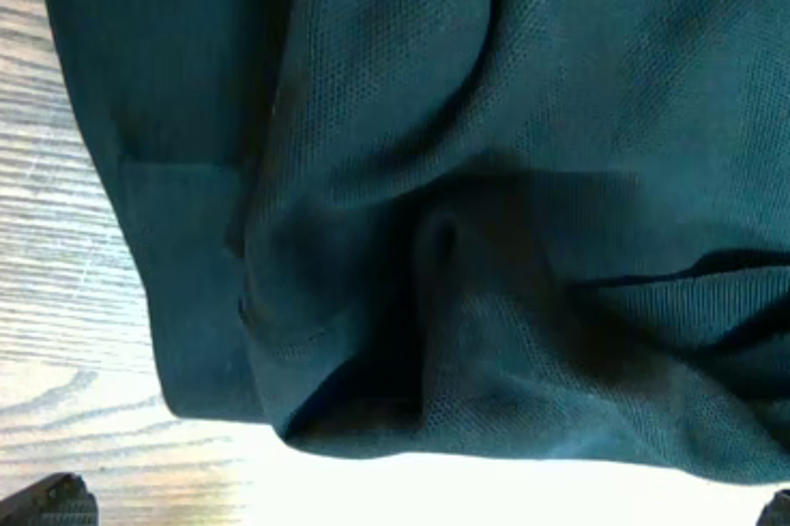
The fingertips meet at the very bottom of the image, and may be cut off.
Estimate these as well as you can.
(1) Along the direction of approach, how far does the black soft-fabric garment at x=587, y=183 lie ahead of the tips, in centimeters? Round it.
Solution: 7 centimeters more.
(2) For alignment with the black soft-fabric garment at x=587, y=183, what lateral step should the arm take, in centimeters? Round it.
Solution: Estimate: 3 centimeters right.
